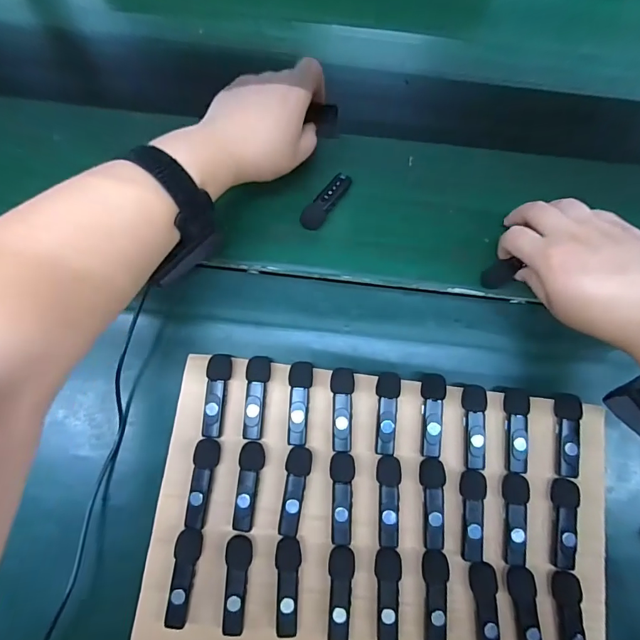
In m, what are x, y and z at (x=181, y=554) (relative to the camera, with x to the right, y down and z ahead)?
(-0.103, 0.174, 0.302)

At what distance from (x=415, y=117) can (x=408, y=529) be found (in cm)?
66.5

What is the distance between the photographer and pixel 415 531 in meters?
0.32

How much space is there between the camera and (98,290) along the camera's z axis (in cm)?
22.4

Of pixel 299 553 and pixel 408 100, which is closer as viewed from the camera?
pixel 299 553

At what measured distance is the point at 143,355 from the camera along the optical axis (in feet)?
1.12

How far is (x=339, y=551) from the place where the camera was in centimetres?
30.7

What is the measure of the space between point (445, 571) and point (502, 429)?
117 mm

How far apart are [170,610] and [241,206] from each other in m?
0.33

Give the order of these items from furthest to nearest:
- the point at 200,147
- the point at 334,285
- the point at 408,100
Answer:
the point at 408,100
the point at 334,285
the point at 200,147

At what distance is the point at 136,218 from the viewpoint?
0.757ft

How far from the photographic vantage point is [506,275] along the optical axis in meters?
0.37

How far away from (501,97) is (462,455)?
1.933 feet

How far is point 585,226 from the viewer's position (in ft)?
1.00

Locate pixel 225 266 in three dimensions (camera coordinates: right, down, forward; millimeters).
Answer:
(-86, -49, 373)

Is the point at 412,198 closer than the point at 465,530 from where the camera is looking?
No

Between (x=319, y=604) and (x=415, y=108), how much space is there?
725mm

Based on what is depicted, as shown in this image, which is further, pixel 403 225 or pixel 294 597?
pixel 403 225

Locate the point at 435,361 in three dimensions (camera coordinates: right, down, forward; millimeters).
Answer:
(99, 35, 349)

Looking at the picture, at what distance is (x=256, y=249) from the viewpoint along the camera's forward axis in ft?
1.25

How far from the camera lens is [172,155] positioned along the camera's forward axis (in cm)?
26.3

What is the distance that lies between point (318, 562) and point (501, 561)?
0.14 metres

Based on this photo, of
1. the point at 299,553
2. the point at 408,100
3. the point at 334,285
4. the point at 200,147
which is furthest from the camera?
the point at 408,100
